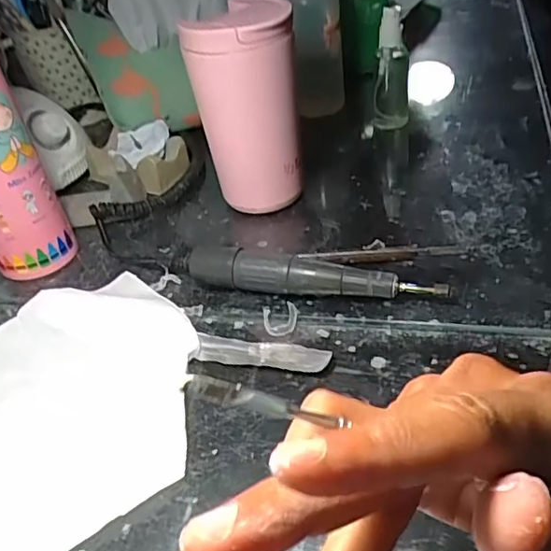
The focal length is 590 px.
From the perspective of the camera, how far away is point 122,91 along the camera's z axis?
60.4cm

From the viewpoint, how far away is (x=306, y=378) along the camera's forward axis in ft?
1.161

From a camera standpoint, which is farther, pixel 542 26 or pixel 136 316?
pixel 542 26

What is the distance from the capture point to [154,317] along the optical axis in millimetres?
403

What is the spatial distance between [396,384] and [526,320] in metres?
0.097

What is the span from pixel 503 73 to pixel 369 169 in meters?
0.187

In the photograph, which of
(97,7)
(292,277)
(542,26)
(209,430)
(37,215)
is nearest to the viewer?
(209,430)

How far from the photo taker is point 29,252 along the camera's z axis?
0.458m

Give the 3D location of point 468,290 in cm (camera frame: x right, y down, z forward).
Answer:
(13.0, 1.0, 39.5)

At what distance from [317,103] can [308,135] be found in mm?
41

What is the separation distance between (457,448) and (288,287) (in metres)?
0.280

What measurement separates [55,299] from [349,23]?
1.469 feet

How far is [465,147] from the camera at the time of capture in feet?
1.763

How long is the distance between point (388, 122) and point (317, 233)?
0.188 m

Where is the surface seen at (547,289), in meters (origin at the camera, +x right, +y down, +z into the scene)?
(0.179, 0.010, 0.383)

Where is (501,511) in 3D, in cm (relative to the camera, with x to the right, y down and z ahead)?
(4.9, 5.1, 12.4)

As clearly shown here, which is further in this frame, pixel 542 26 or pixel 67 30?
pixel 542 26

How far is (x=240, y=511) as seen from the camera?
123 millimetres

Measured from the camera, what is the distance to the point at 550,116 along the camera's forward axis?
0.561 m

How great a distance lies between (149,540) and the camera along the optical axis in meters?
0.288

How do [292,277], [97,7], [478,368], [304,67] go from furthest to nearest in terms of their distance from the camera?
1. [97,7]
2. [304,67]
3. [292,277]
4. [478,368]

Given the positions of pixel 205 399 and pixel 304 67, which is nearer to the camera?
pixel 205 399

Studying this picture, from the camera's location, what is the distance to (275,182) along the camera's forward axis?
0.481 meters
